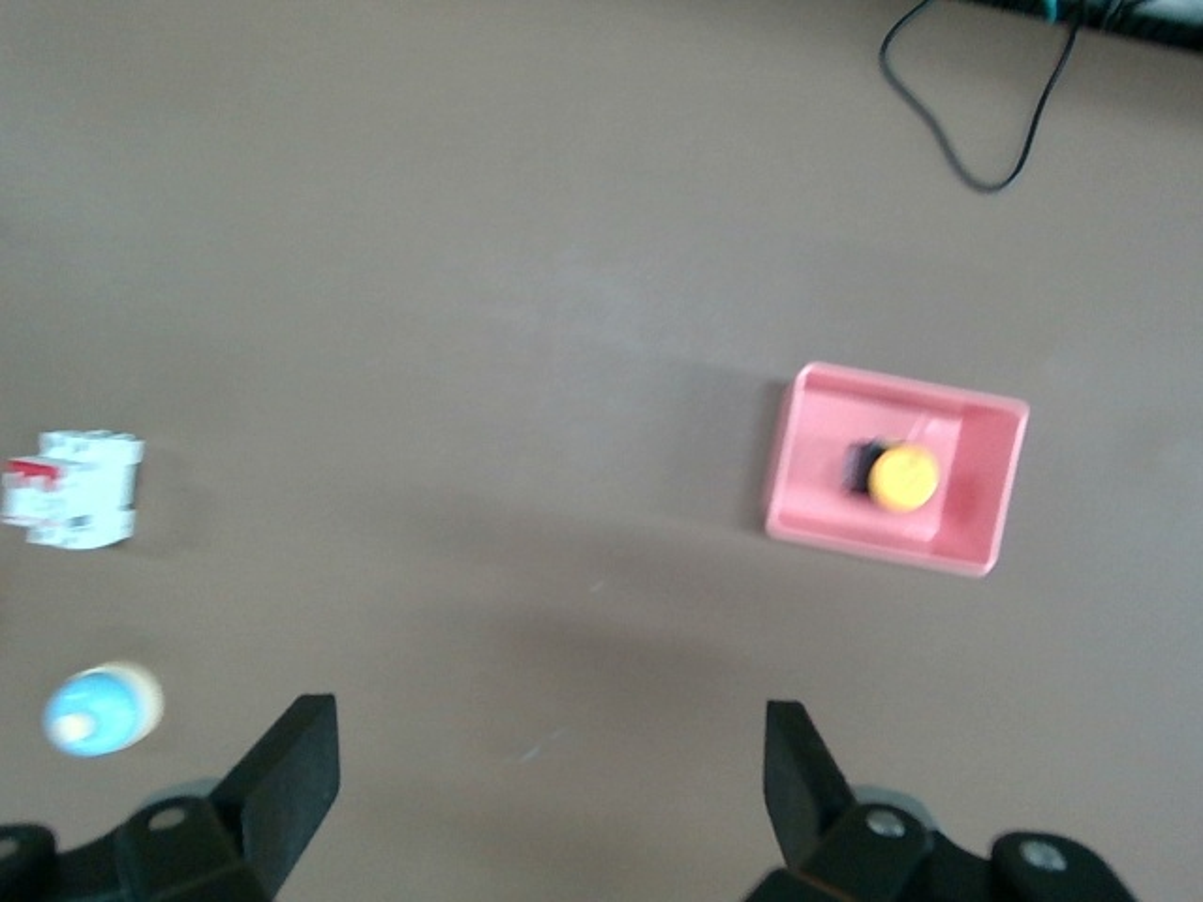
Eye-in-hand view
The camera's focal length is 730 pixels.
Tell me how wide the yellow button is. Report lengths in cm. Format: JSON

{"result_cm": 4.1}

